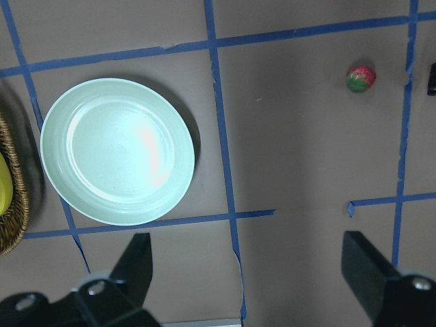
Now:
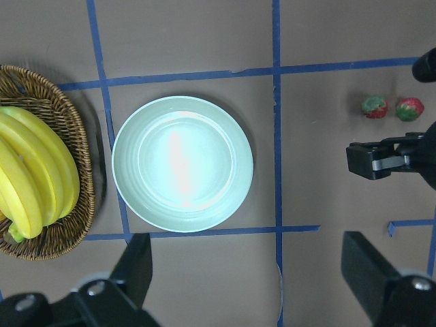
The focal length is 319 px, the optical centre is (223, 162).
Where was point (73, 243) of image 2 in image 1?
[12, 243]
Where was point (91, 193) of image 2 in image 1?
[23, 189]
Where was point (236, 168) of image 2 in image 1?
[178, 154]
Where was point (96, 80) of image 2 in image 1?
[16, 66]
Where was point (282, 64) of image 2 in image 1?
[218, 36]
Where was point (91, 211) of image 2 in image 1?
[26, 209]
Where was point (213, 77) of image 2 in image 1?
[143, 55]
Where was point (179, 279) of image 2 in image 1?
hidden
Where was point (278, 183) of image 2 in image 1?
[226, 168]
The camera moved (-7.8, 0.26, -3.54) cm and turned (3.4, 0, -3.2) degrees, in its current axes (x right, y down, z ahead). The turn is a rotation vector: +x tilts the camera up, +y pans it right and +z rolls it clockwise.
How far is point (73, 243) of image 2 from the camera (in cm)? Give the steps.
In image 1: (12, 243)
Lens distortion: small
Corrected for the turn = (12, 243) rotated by (-3.4, 0, 3.2) degrees = (4, 251)
Shift in x = 4 - 73 = -69 px
Pixels from centre = 4 - 223 = -219 px
Depth = (focal length · move right - pixels from centre · move ahead) / shift = (319 · (-7.8) - (-219) · (-3.54)) / (-69) = (-2488.2 - 775.26) / (-69) = -3263.46 / (-69) = 47.3 cm
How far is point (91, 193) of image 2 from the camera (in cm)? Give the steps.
In image 1: (23, 189)
Lens distortion: small
Corrected for the turn = (23, 189) rotated by (-3.4, 0, 3.2) degrees = (20, 197)
Shift in x = 20 - 91 = -71 px
Pixels from centre = 20 - 223 = -203 px
Depth = (focal length · move right - pixels from centre · move ahead) / shift = (319 · (-7.8) - (-203) · (-3.54)) / (-71) = (-2488.2 - 718.62) / (-71) = -3206.82 / (-71) = 45.2 cm
